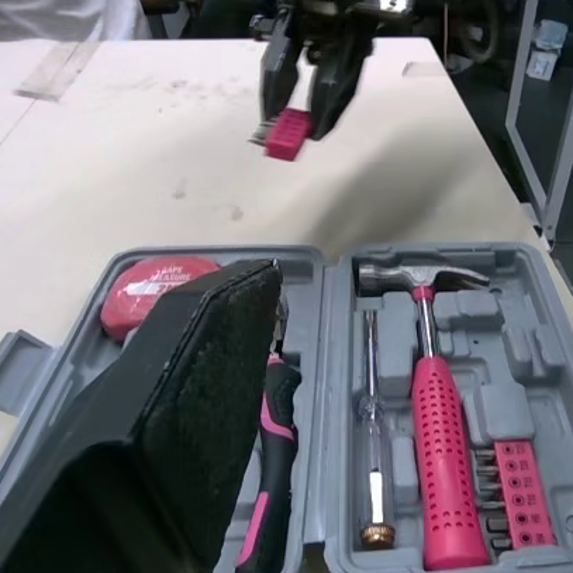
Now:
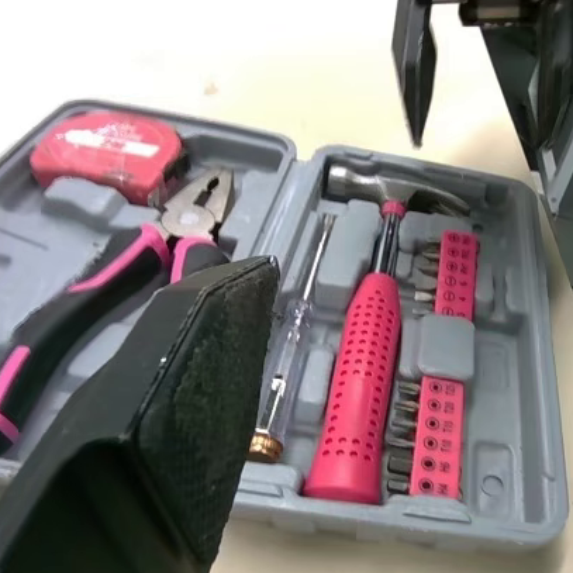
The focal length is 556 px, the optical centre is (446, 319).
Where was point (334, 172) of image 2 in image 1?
[363, 270]
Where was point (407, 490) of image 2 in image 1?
[511, 546]
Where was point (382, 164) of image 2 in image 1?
[401, 253]
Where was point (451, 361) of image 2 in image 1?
[512, 422]
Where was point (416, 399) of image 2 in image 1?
[493, 463]
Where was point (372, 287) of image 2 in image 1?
[428, 371]
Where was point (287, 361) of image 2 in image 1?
[377, 454]
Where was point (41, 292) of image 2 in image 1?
hidden
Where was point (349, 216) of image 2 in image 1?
[387, 308]
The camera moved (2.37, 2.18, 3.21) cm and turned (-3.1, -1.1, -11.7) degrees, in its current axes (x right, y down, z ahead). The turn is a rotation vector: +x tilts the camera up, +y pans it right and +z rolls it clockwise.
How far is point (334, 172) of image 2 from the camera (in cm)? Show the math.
Match in image 1: (363, 270)
Lens distortion: small
Without the rotation = (363, 270) rotated by (3.1, 1.1, 11.7) degrees = (388, 225)
Shift in x = 388 - 334 = 54 px
Pixels from centre = 388 - 446 = -58 px
Depth = (focal length · move right - pixels from centre · move ahead) / shift = (556 · 2.37 - (-58) · 3.21) / 54 = (1317.72 - (-186.18)) / 54 = 1503.9 / 54 = 27.9 cm
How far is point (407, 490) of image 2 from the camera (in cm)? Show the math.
Match in image 1: (511, 546)
Lens distortion: small
Without the rotation = (511, 546) rotated by (3.1, 1.1, 11.7) degrees = (477, 521)
Shift in x = 477 - 407 = 70 px
Pixels from centre = 477 - 446 = 31 px
Depth = (focal length · move right - pixels from centre · move ahead) / shift = (556 · 2.37 - 31 · 3.21) / 70 = (1317.72 - 99.51) / 70 = 1218.21 / 70 = 17.4 cm
